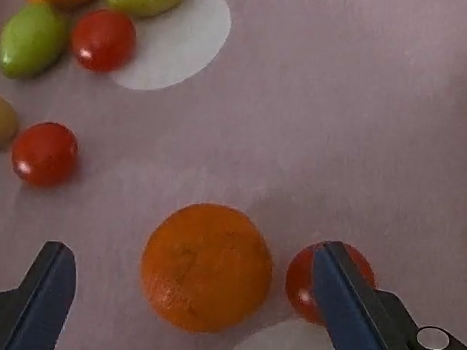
Q: Tell me if the red tomato at <103, 38> is wider than 17 mm.
A: yes
Q: Report the depth value at the red tomato at <103, 38>.
A: 208 mm.
